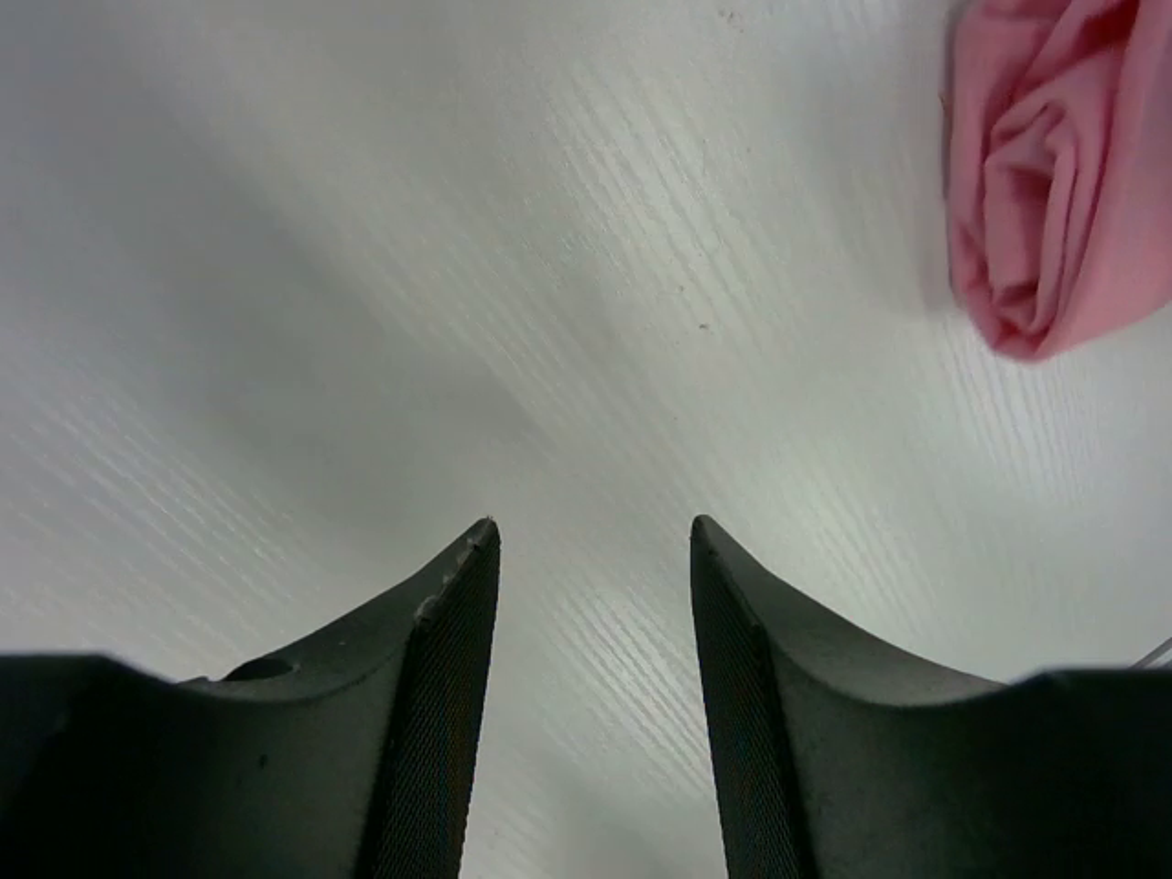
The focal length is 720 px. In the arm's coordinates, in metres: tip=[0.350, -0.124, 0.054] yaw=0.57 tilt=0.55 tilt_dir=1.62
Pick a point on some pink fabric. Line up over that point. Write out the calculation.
Pink fabric: at (1059, 169)
Where the gripper would land: (539, 445)
Offset right in the picture ≈ 0.126 m
Offset up in the picture ≈ 0.068 m
Picture right, in the arm's axes = (cos(yaw), sin(yaw)) = (cos(0.57), sin(0.57)) = (0.842, 0.540)
Picture up, in the arm's axes = (-sin(yaw), cos(yaw)) = (-0.540, 0.842)
Move = offset right * picture right + offset up * picture up = 0.126 * (0.842, 0.540) + 0.068 * (-0.540, 0.842) = (0.069, 0.125) m
Target = tip + move = (0.350, -0.124) + (0.069, 0.125) = (0.419, 0.001) m
Length of the move = sqrt(0.069^2 + 0.125^2) = 0.143 m
Lined up before moving (within 0.02 m)? 0.143 >= 0.02, so no
